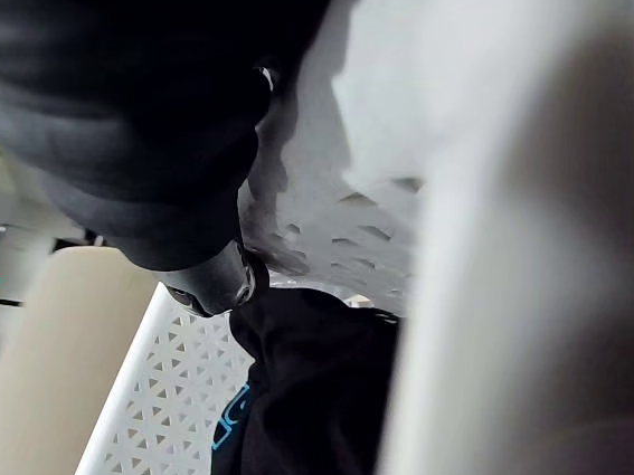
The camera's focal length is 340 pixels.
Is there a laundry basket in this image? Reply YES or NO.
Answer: YES.
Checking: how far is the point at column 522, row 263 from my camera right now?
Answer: 47 mm.
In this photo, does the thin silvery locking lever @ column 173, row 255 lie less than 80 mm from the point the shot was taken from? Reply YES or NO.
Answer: I can't see the thin silvery locking lever here.
